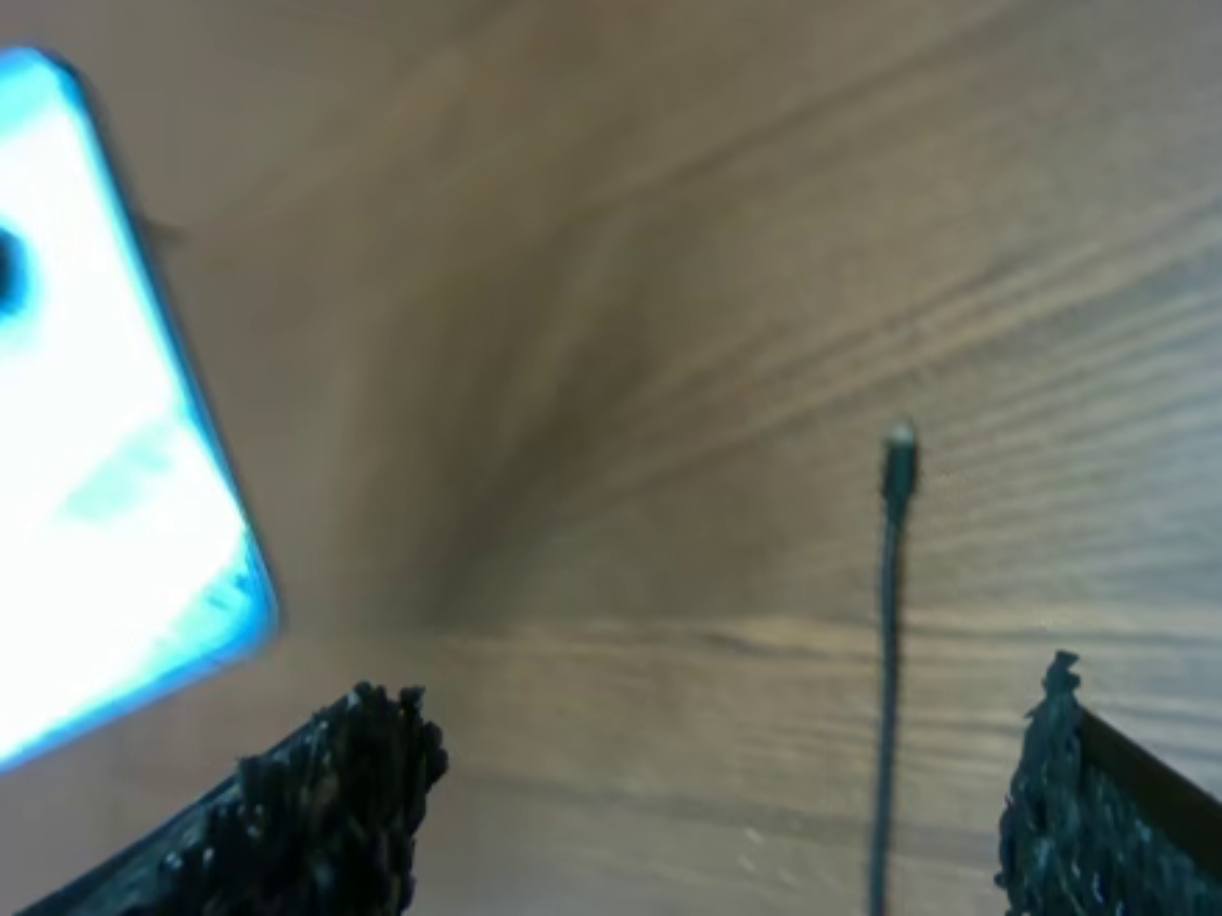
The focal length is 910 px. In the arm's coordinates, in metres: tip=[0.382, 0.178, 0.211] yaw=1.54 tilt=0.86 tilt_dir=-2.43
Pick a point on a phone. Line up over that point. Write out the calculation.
Phone: pixel (62, 577)
Where the gripper would land: (1194, 629)
Offset right in the picture ≈ -0.173 m
Offset up in the picture ≈ 0.014 m
Picture right, in the arm's axes = (cos(yaw), sin(yaw)) = (cos(1.54), sin(1.54)) = (0.031, 1.000)
Picture up, in the arm's axes = (-sin(yaw), cos(yaw)) = (-1.000, 0.031)
Move = offset right * picture right + offset up * picture up = -0.173 * (0.031, 1.000) + 0.014 * (-1.000, 0.031) = (-0.019, -0.173) m
Target = tip + move = (0.382, 0.178) + (-0.019, -0.173) = (0.363, 0.005) m
Distance to move = sqrt((-0.019)^2 + (-0.173)^2) = 0.174 m
Lined up before the move (within 0.02 m)? 0.174 >= 0.02, so no
